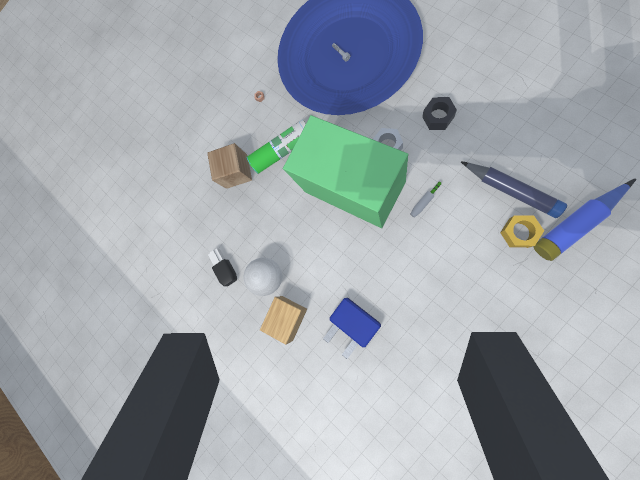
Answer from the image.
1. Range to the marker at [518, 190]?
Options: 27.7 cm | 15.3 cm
27.7 cm
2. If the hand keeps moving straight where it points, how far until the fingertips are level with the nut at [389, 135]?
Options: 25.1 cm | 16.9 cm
25.1 cm
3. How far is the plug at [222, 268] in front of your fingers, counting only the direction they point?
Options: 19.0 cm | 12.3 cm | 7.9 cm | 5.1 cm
19.0 cm
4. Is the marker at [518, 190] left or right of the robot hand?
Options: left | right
right
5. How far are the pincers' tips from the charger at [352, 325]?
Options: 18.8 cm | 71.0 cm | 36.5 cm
18.8 cm
